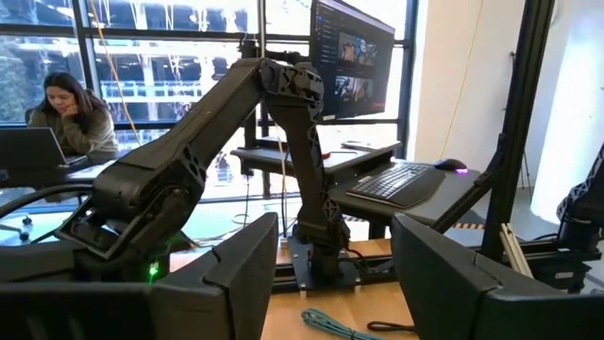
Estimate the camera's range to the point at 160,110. around 2.98 m
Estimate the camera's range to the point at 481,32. around 3.11 m
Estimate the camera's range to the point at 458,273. around 0.06 m
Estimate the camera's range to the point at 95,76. around 2.79 m
